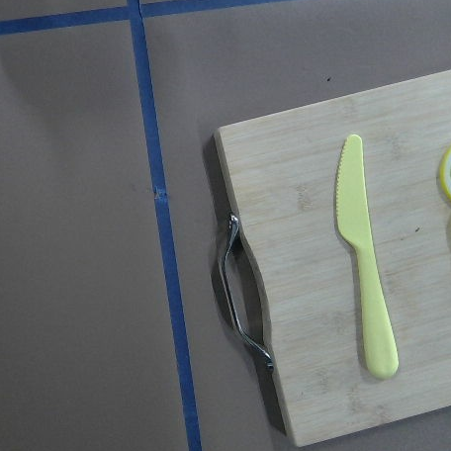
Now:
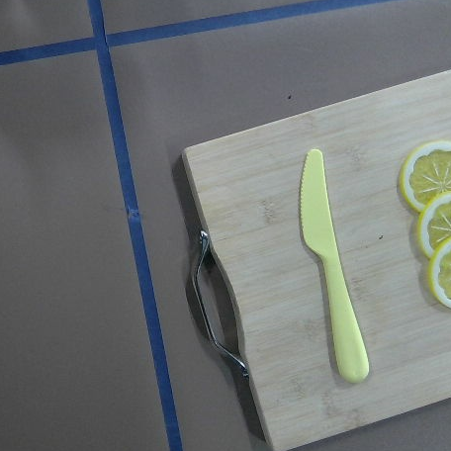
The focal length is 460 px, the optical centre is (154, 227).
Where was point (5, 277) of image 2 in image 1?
[25, 254]
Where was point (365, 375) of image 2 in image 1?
[394, 371]
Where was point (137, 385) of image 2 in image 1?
[158, 371]
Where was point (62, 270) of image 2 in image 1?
[85, 249]
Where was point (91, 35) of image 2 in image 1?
[125, 3]
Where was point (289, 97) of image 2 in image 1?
[328, 79]
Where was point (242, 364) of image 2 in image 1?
[267, 354]
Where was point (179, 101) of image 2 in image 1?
[214, 78]
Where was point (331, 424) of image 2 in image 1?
[356, 420]
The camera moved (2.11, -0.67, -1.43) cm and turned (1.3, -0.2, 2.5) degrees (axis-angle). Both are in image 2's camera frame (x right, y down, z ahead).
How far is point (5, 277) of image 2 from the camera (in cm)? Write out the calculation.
Match in image 1: (25, 254)
Lens distortion: small
With the camera's turn undone = (25, 254) rotated by (-1.3, 0.2, -2.5) degrees = (28, 270)
Parallax in x = 28 - 5 = 23 px
Pixels from centre = 28 - 154 = -126 px
Depth = (focal length * move right - pixels from centre * move ahead) / parallax = (460 * 2.11 - (-126) * (-1.43)) / 23 = (970.6 - 180.18) / 23 = 790.42 / 23 = 34.4 cm
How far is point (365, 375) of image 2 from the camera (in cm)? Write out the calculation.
Match in image 1: (394, 371)
Lens distortion: small
With the camera's turn undone = (394, 371) rotated by (-1.3, 0.2, -2.5) degrees = (404, 372)
Parallax in x = 404 - 365 = 39 px
Pixels from centre = 404 - 154 = 250 px
Depth = (focal length * move right - pixels from centre * move ahead) / parallax = (460 * 2.11 - 250 * (-1.43)) / 39 = (970.6 - (-357.5)) / 39 = 1328.1 / 39 = 34.1 cm
